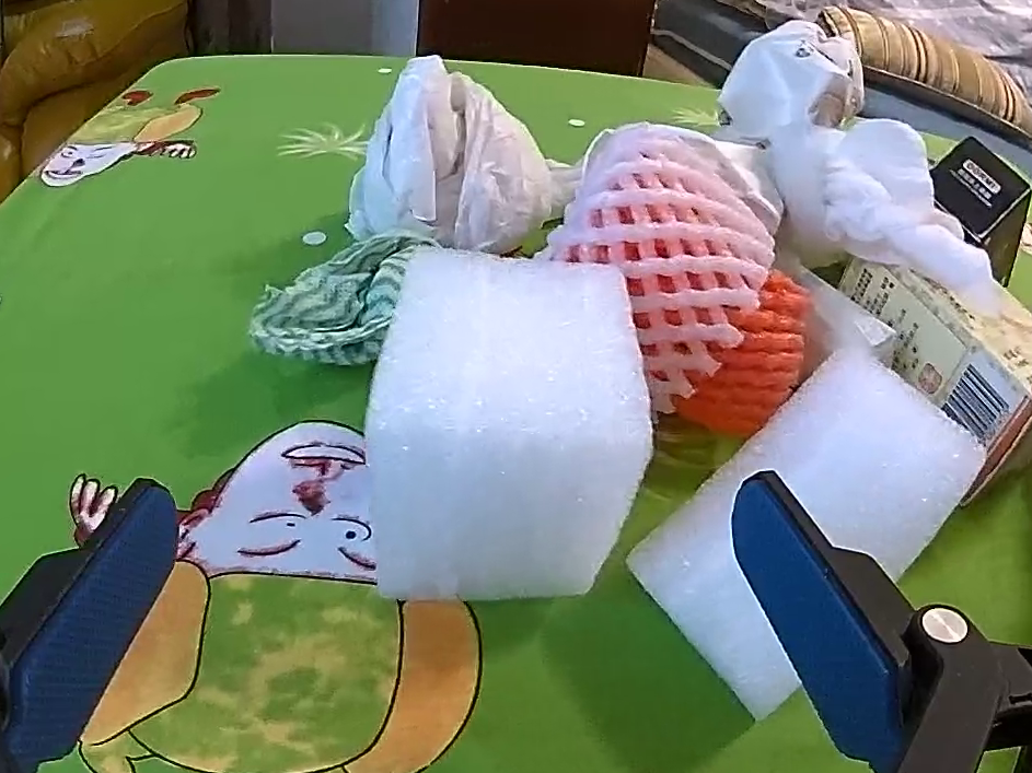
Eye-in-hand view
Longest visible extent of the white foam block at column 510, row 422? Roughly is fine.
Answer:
I'd guess 8cm.
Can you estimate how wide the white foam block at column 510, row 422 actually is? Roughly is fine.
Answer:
5cm or so.
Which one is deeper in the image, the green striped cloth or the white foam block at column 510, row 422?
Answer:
It's the green striped cloth.
